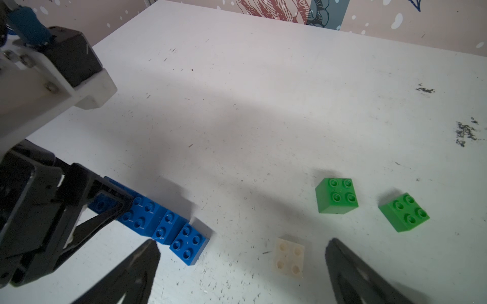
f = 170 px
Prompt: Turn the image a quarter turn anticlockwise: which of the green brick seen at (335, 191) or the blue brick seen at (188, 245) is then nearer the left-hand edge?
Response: the green brick

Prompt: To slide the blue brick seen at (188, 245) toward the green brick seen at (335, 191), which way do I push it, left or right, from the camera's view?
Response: right

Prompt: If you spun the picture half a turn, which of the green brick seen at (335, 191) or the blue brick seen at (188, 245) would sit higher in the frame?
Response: the blue brick

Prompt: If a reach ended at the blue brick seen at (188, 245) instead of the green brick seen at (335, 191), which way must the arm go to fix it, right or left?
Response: right

